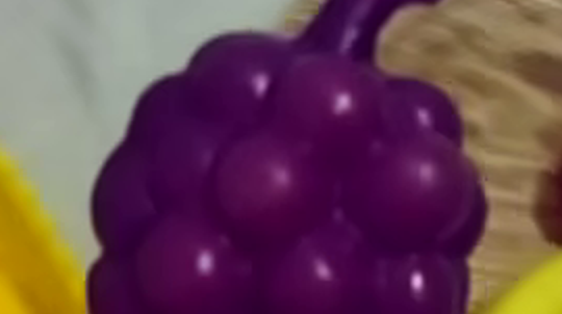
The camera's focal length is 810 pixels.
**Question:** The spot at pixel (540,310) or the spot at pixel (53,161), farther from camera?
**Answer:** spot at pixel (53,161)

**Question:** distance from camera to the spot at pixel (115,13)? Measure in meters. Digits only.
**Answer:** 0.454

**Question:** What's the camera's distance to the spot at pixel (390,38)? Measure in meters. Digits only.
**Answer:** 0.430

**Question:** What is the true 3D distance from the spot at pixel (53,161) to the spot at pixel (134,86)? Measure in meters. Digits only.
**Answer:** 0.060

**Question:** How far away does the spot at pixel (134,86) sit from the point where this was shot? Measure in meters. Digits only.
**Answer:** 0.433

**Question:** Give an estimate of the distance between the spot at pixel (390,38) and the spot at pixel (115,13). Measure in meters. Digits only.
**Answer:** 0.157

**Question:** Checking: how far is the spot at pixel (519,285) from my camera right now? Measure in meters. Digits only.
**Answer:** 0.335

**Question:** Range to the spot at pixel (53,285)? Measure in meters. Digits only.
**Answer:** 0.370

